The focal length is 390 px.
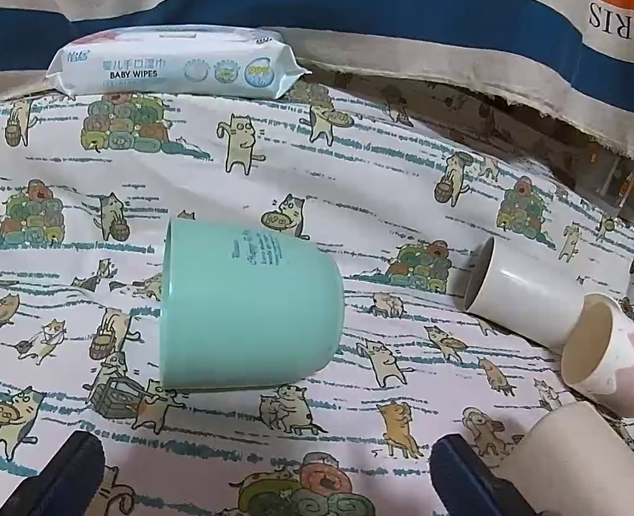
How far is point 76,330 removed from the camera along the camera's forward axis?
0.22 m

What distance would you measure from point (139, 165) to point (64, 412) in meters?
0.21

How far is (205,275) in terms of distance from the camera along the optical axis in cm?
16.4

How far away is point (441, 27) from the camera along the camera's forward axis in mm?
326

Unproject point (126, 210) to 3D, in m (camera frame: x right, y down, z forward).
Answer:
(-0.166, -0.047, 0.313)

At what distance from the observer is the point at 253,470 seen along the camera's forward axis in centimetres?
16.0

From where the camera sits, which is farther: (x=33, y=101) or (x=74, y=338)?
(x=33, y=101)

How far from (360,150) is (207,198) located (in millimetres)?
138

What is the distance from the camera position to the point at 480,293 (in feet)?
1.11

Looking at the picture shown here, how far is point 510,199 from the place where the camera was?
373 millimetres

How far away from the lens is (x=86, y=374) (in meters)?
0.19

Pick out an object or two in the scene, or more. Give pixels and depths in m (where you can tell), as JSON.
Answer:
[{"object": "pink-and-cream cup", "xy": [614, 353]}, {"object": "teal cup", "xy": [248, 306], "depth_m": 0.170}, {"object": "white cup", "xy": [519, 293], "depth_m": 0.327}]

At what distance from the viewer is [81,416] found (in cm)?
15.9

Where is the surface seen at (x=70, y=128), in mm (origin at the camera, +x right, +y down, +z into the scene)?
(-198, -118, 266)

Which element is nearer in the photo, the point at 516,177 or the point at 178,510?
the point at 178,510

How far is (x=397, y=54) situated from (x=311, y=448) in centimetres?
36.0

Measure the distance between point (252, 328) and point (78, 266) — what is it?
0.22m

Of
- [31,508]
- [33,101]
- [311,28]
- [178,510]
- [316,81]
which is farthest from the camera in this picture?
[316,81]
